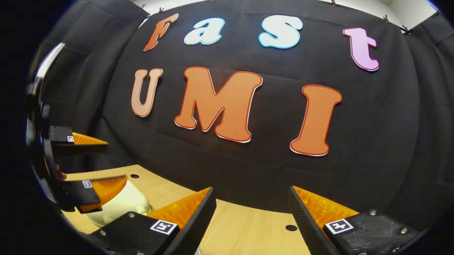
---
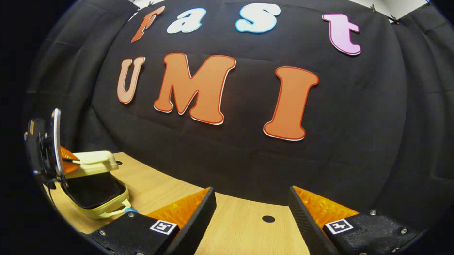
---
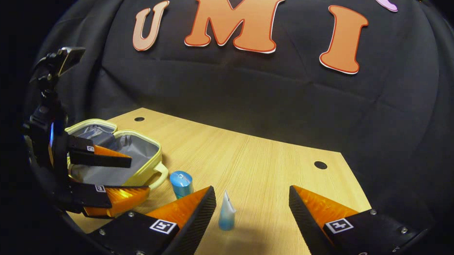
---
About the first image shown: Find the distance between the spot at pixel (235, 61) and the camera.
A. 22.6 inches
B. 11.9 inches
A
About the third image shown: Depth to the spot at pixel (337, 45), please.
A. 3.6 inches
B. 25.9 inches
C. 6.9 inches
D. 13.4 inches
D
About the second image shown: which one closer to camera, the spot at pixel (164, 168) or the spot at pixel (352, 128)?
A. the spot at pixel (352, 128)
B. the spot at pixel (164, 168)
A
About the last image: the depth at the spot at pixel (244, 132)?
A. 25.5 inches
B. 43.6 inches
A
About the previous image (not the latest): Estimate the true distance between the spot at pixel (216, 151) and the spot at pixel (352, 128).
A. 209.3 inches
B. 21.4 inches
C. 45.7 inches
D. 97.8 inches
B
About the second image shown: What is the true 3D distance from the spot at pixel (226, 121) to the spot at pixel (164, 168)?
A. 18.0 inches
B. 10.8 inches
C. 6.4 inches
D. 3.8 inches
A
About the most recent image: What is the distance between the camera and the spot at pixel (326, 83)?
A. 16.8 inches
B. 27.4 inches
A
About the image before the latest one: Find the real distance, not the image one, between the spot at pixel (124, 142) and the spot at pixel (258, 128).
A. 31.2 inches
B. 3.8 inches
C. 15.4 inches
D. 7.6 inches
A
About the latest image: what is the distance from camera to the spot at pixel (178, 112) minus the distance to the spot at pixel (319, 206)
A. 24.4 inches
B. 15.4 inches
A
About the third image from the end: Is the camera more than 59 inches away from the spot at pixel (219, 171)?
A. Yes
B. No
B
